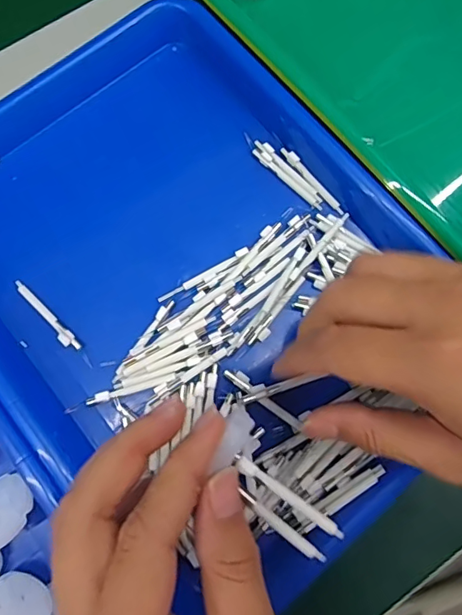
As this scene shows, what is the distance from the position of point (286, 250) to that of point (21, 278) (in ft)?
0.557

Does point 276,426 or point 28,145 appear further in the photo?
point 28,145

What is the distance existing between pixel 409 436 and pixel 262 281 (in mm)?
124

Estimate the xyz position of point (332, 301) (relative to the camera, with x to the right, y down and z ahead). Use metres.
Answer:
(0.048, -0.004, 0.233)

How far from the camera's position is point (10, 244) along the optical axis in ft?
1.028

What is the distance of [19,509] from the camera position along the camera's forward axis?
0.887 feet

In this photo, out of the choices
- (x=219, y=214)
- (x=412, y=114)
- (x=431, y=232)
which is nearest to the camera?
(x=431, y=232)

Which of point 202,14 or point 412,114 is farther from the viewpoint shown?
point 412,114

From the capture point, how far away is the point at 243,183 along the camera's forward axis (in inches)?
12.60

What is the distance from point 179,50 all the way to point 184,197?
0.111 meters

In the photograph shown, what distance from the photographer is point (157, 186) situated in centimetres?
32.8

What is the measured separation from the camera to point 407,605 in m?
0.346

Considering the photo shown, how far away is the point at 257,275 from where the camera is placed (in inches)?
11.91

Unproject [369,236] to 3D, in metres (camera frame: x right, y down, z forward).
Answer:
(0.089, -0.047, 0.310)

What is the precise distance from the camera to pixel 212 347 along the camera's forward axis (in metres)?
0.297

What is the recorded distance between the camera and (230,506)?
19.6 cm

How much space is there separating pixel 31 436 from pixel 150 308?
9.7 cm

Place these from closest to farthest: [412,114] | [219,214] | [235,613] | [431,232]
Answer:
[235,613] < [431,232] < [219,214] < [412,114]

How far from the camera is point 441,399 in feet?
0.619

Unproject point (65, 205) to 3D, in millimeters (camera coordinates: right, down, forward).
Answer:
(-113, -71, 324)

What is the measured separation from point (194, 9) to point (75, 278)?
0.642 feet

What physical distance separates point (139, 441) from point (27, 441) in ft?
0.342
